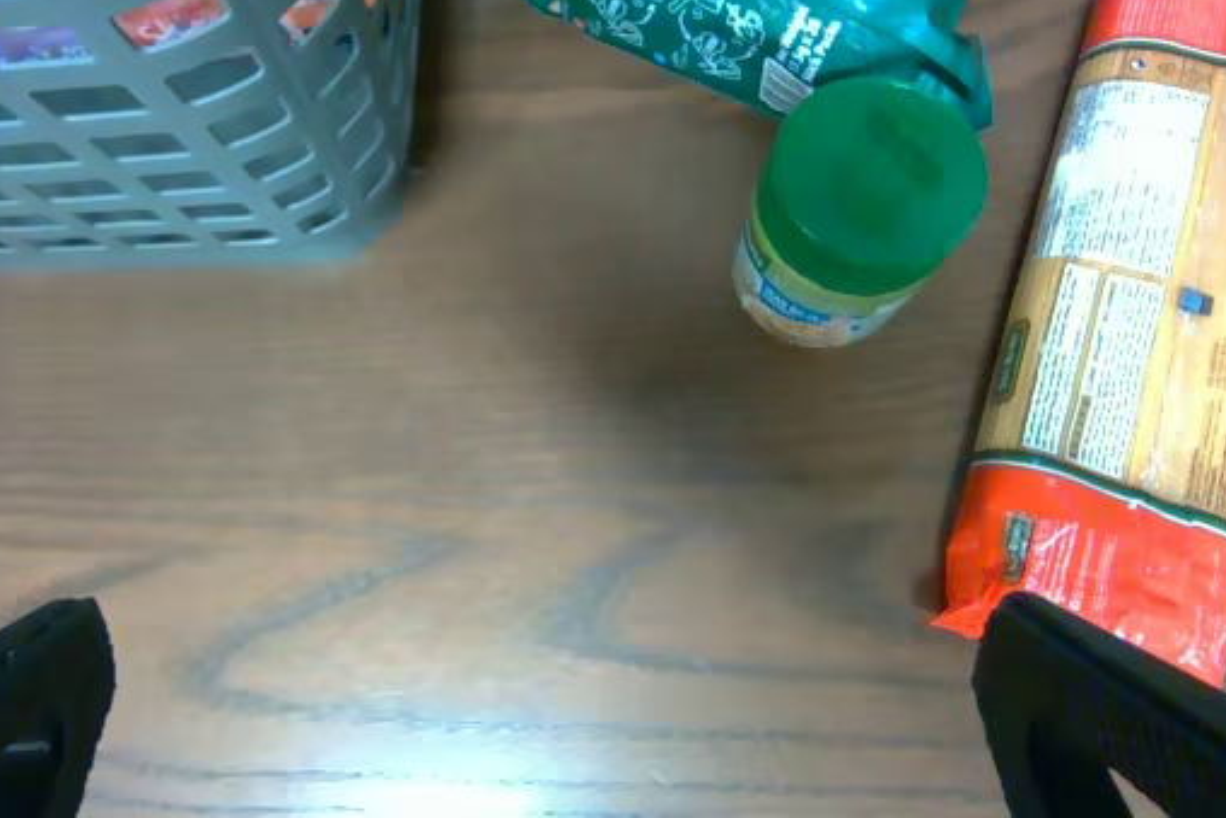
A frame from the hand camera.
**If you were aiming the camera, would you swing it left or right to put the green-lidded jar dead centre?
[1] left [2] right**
[2]

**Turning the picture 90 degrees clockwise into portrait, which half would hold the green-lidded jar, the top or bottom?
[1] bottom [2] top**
[1]

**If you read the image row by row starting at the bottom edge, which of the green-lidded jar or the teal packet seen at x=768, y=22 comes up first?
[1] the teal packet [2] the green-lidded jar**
[2]

